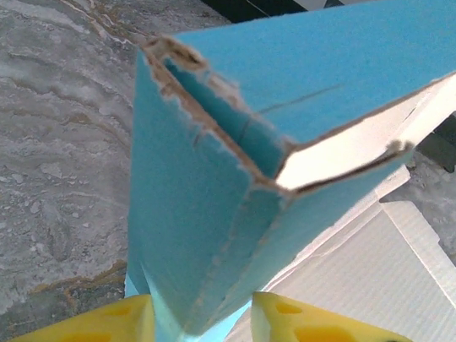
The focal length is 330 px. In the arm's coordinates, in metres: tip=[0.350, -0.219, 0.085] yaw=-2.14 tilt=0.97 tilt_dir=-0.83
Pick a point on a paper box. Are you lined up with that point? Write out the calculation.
Paper box: pixel (201, 203)
Where the gripper would land, going straight down: (147, 329)
Error right in the image: about -0.018 m, after correcting for the viewing angle (in raw pixels, the point is right of the landing spot)
Error up in the image: about 0.010 m
Image right, in the arm's axes = (cos(yaw), sin(yaw)) = (cos(-2.14), sin(-2.14)) = (-0.539, -0.842)
Image up, in the arm's axes = (-sin(yaw), cos(yaw)) = (0.842, -0.539)
Move = error right * image right + error up * image up = -0.018 * (-0.539, -0.842) + 0.010 * (0.842, -0.539) = (0.018, 0.010) m
Target = tip + move = (0.350, -0.219) + (0.018, 0.010) = (0.368, -0.209) m
Distance to move = sqrt(0.018^2 + 0.010^2) = 0.021 m
Lined up (within 0.02 m)? 0.021 >= 0.02, so no
